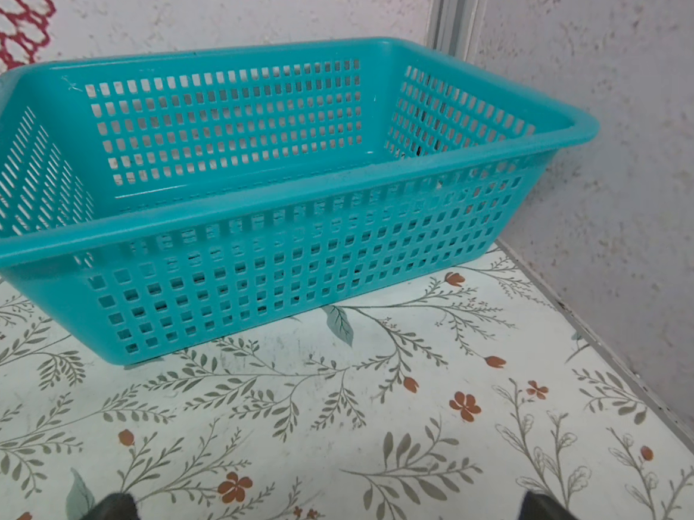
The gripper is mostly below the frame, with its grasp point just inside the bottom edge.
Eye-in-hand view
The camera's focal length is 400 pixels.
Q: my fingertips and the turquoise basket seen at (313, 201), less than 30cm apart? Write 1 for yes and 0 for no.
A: 1
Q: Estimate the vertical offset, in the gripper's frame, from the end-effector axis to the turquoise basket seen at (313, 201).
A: 3.6cm up
